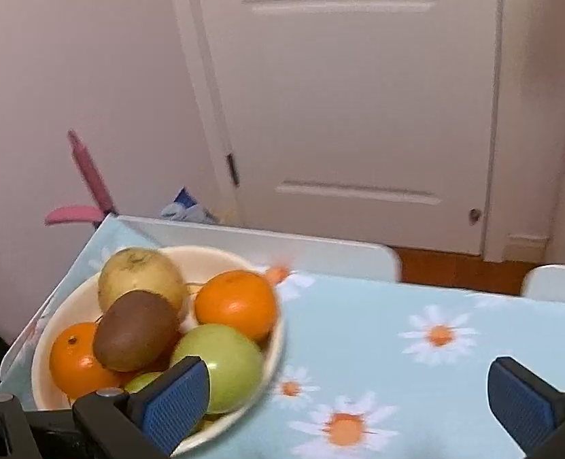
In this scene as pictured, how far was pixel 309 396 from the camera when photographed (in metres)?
0.343

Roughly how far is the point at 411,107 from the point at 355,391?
101.9 cm

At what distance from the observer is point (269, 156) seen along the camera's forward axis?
1490 millimetres

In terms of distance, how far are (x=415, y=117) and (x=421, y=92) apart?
0.072 m

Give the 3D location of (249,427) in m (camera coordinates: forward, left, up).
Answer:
(0.330, 0.025, -0.135)

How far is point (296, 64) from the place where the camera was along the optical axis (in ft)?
4.143

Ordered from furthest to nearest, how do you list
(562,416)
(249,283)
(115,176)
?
1. (115,176)
2. (249,283)
3. (562,416)

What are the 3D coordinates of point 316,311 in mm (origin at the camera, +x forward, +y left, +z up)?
(401, -27, -65)

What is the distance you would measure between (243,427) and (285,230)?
1.335 meters

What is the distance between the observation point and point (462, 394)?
319 millimetres

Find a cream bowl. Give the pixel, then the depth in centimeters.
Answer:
(42, 375), 35.0 centimeters

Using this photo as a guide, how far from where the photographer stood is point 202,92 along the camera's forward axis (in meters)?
1.412

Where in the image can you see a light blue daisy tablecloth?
(542, 364)

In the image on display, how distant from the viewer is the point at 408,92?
1204 mm

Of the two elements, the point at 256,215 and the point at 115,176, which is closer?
the point at 115,176

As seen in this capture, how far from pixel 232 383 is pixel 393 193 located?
1.202 m

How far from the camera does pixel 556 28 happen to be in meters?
0.955

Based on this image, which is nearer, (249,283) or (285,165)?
(249,283)

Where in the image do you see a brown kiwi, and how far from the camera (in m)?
[135, 329], 0.323 m

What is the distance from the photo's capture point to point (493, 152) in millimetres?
1223
